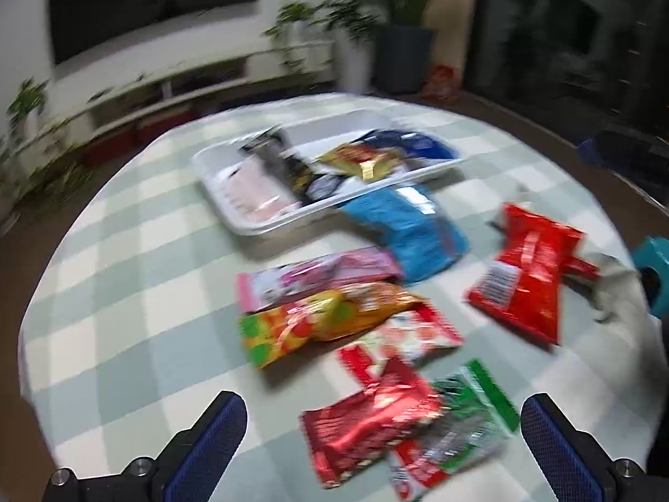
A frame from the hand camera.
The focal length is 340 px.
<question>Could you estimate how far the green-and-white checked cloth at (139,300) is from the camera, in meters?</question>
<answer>Looks like 0.230 m.</answer>
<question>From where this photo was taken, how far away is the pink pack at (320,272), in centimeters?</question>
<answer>Estimated at 24.3 cm.</answer>
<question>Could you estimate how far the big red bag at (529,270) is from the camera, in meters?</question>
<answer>The big red bag at (529,270) sits about 0.236 m away.</answer>
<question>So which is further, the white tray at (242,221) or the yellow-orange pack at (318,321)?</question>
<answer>The white tray is further away.</answer>
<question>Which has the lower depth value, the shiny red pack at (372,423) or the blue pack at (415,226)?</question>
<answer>The shiny red pack, by the look of it.</answer>
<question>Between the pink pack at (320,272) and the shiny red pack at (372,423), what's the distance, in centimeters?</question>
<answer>They're about 11.8 cm apart.</answer>
